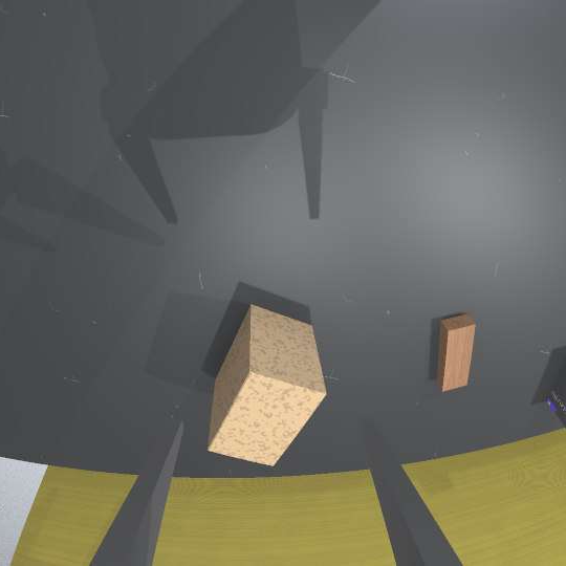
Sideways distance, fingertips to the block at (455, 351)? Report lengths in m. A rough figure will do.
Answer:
right 0.16
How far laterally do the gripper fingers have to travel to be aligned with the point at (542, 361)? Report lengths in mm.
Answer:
right 291
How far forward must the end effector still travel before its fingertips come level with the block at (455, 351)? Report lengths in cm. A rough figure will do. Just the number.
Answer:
14
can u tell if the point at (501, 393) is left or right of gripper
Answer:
right
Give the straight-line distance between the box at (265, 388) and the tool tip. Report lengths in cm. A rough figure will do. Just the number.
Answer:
7
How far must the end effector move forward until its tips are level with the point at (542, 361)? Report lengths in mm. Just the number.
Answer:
165
